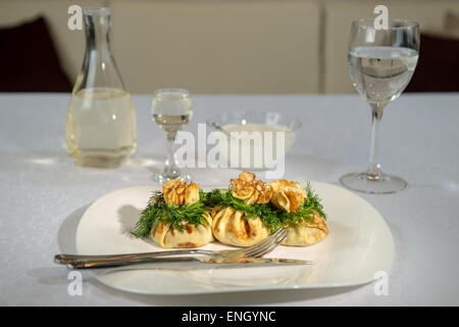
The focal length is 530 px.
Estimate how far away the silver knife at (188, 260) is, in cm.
53.2
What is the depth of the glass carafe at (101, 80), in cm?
88.1
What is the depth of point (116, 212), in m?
0.570
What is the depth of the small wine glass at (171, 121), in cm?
83.2
